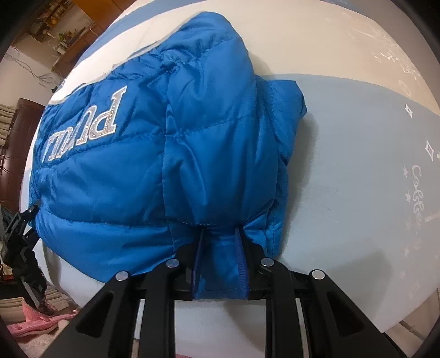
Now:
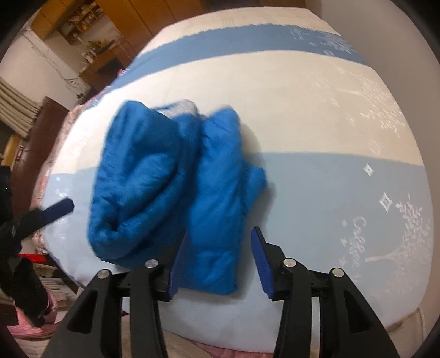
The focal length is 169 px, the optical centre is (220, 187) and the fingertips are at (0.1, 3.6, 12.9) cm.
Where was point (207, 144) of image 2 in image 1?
[184, 54]
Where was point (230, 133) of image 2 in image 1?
[221, 31]
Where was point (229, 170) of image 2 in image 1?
[234, 75]
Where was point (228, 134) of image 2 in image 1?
[216, 32]
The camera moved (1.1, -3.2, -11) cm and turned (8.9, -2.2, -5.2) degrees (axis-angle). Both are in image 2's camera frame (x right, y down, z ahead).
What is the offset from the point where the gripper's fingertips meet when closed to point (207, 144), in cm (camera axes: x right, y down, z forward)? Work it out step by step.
Match in image 1: (184, 54)
Lens distortion: too large to triangulate
Depth ≈ 22.7 cm
Right of the camera ≈ -1.7 cm
Down from the camera ≈ -6.0 cm
Offset = (right, down, depth) - fingertips = (-1.7, -6.0, 22.7) - (0.1, 3.6, 12.9) = (-1.8, -9.6, 9.8) cm
Would the fingertips close on that exact spot? no
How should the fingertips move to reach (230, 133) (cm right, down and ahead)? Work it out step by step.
Match in image 1: (221, 31)
Lens distortion: too large to triangulate
Depth ≈ 22.2 cm
Right of the camera ≈ 1.4 cm
Down from the camera ≈ -7.3 cm
Offset = (right, down, depth) - fingertips = (1.4, -7.3, 22.2) - (0.1, 3.6, 12.9) = (1.3, -10.9, 9.3) cm
Would the fingertips close on that exact spot? no
